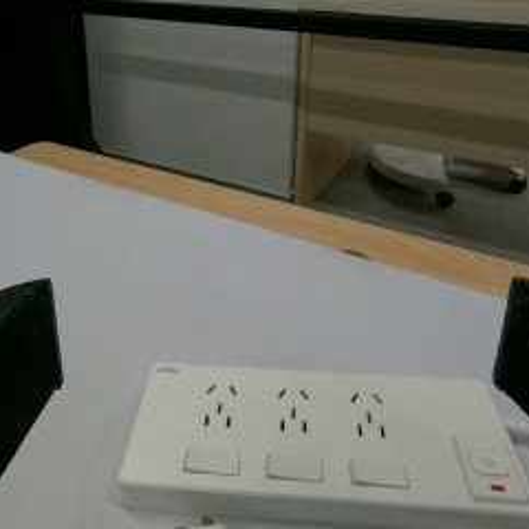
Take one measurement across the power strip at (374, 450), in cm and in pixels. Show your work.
Real size ≈ 20.7 cm
Edge pixels: (133, 437), (516, 459)
Size in the image = √((516 - 133)² + (459 - 437)²) = 384 px
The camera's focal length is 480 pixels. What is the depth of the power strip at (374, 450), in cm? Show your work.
Distance from the camera = focal length · real size / size in the image = 480 · 20.7 / 384 = 25.9 cm
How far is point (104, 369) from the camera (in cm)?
34.4
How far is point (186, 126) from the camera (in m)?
1.722
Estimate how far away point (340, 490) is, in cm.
24.2
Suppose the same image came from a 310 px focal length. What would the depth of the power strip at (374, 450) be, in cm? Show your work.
Distance from the camera = focal length · real size / size in the image = 310 · 20.7 / 384 = 16.7 cm
